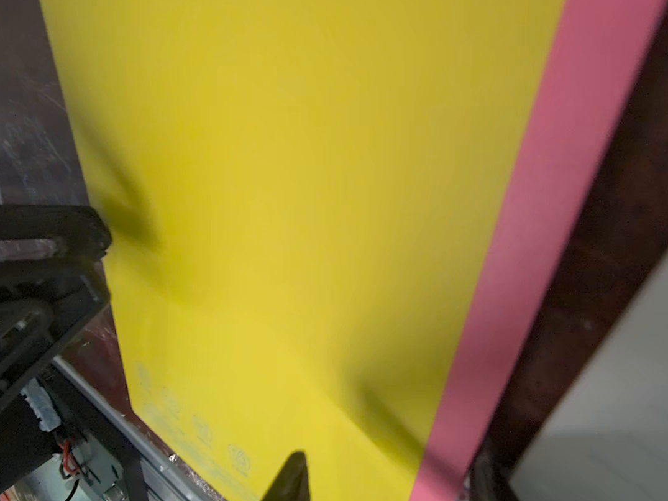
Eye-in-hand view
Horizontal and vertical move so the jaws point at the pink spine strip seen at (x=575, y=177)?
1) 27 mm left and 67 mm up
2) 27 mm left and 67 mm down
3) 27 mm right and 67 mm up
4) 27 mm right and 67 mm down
3
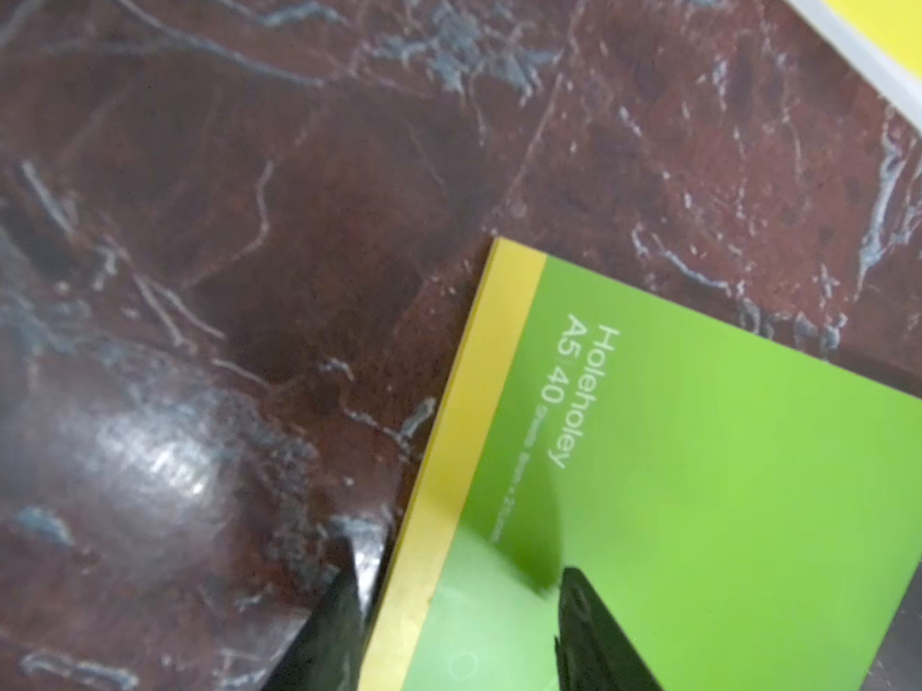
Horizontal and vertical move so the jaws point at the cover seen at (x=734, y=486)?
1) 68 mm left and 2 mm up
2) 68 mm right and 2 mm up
2
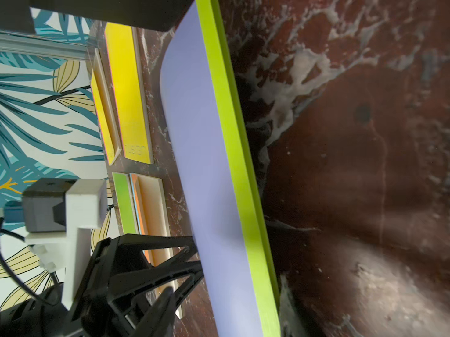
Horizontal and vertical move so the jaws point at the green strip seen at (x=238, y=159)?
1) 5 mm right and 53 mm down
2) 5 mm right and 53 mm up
2
